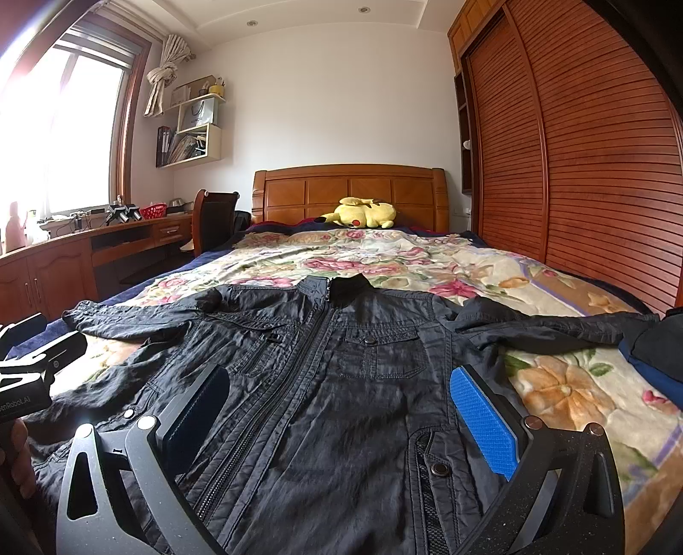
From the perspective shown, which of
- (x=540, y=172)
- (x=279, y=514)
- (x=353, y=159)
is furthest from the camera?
(x=353, y=159)

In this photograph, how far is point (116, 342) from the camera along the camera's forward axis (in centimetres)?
35.4

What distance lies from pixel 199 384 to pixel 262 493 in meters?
0.125

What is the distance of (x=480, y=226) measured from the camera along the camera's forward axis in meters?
1.519

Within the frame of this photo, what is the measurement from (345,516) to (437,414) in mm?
128

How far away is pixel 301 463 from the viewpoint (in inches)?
7.00

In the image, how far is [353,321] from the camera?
42.7 cm

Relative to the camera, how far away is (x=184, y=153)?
1.657 meters

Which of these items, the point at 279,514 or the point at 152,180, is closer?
the point at 279,514

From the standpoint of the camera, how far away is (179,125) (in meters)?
1.553

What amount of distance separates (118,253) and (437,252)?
5.151 feet

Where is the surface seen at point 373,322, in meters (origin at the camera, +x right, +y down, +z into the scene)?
(0.044, 0.046, 0.422)

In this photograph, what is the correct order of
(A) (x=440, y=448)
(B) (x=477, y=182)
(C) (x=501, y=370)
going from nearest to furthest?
(A) (x=440, y=448)
(C) (x=501, y=370)
(B) (x=477, y=182)

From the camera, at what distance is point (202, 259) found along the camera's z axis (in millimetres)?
1091

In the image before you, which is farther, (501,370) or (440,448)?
(501,370)

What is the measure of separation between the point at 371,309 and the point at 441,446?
298mm

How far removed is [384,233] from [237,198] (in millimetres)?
931

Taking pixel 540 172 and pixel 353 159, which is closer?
pixel 540 172

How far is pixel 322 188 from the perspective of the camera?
6.003ft

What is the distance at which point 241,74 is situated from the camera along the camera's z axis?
1603 mm

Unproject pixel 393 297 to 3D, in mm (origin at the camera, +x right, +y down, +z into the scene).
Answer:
(93, 9, 510)

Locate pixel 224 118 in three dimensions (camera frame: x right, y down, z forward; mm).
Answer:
(-993, -1442, 1736)

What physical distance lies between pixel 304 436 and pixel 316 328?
21.3 cm
